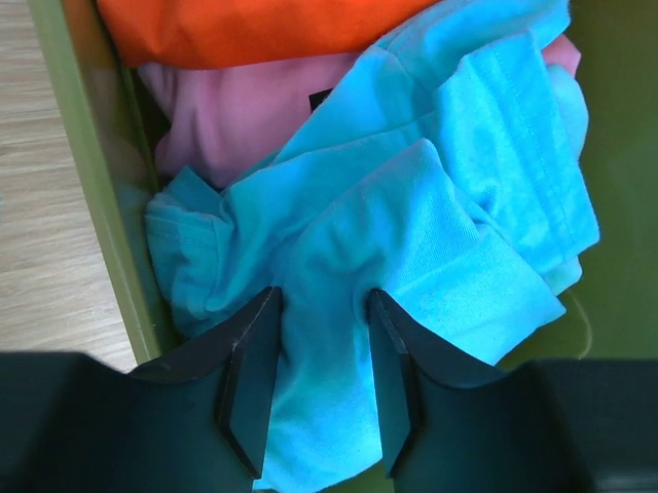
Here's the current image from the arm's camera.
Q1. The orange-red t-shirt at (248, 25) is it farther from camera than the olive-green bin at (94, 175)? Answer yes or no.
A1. yes

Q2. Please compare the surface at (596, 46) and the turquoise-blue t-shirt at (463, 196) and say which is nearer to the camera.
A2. The turquoise-blue t-shirt at (463, 196) sits closer.

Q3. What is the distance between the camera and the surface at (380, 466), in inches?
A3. Roughly 9in from the viewpoint.

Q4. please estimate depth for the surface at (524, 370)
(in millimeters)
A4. Depth: 37mm.

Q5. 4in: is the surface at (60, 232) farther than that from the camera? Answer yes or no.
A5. yes

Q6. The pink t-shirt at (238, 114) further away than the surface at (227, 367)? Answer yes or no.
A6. yes

